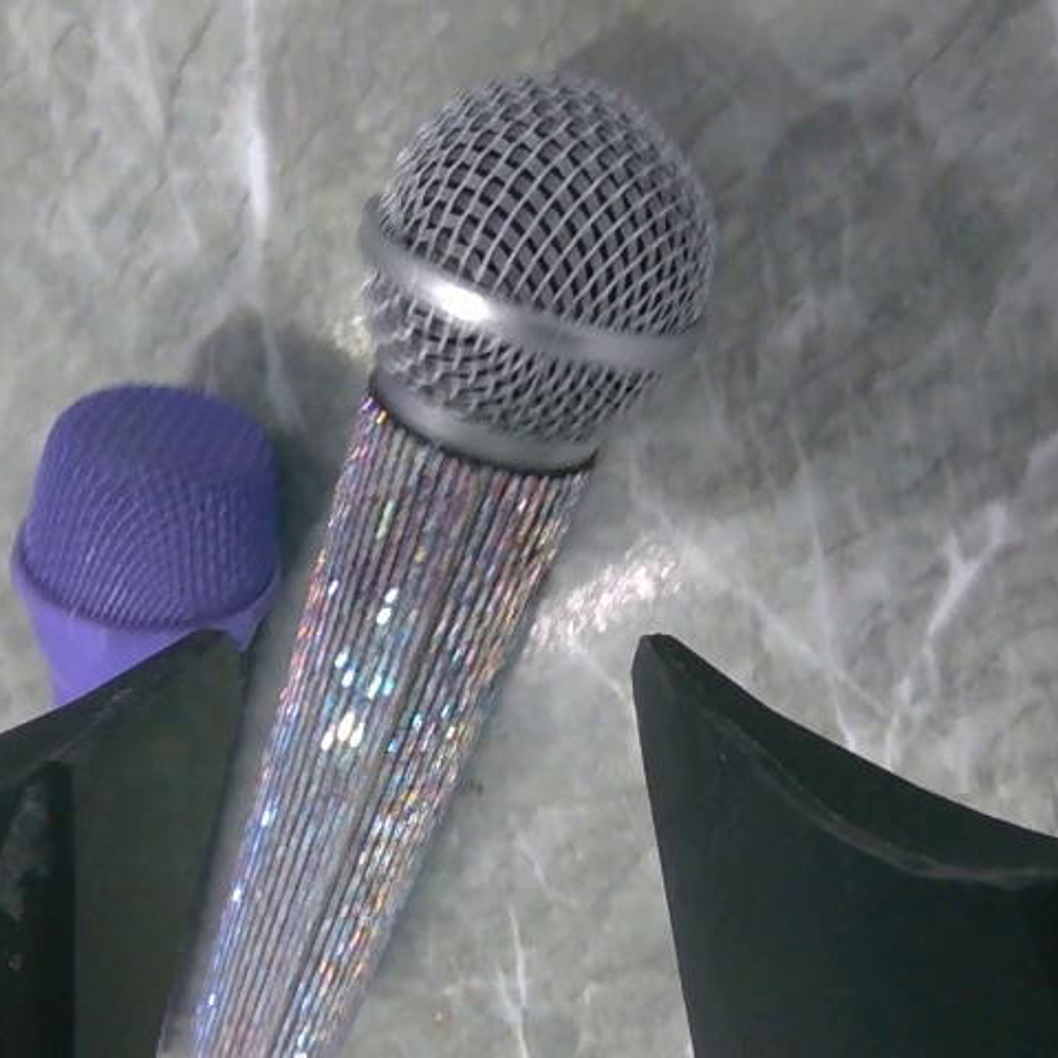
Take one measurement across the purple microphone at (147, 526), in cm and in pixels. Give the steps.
Actual size ≈ 4.9 cm
Edge pixels: (15, 569), (275, 486)
Size in the image = √((275 - 15)² + (569 - 486)²) = 273 px
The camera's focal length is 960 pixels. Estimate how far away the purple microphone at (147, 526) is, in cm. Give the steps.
Distance = focal length · actual size / size in the image = 960 · 4.9 / 273 = 17.2 cm
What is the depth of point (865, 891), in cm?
5.9
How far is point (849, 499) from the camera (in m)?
0.166
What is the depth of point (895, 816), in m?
0.074
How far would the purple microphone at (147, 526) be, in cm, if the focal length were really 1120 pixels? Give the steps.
Distance = focal length · actual size / size in the image = 1120 · 4.9 / 273 = 20.1 cm
